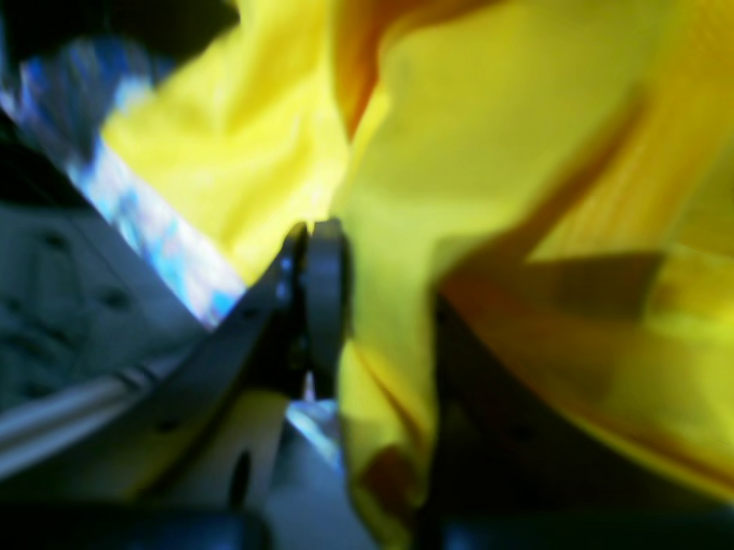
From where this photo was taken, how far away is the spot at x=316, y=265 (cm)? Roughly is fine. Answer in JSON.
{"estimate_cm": 9}
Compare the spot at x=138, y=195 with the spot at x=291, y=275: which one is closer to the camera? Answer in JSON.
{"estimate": "spot at x=291, y=275"}
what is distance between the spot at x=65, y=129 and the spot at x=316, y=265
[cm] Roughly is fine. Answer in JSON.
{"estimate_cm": 28}
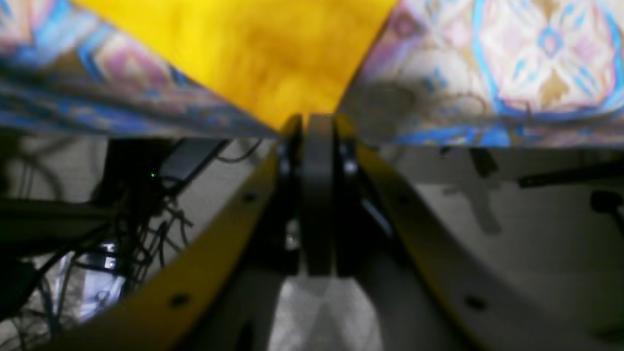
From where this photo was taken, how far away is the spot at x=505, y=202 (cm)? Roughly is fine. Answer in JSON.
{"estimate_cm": 97}
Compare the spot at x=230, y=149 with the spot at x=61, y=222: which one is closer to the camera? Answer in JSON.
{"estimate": "spot at x=61, y=222"}
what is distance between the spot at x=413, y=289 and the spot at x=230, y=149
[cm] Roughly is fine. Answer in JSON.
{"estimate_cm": 83}
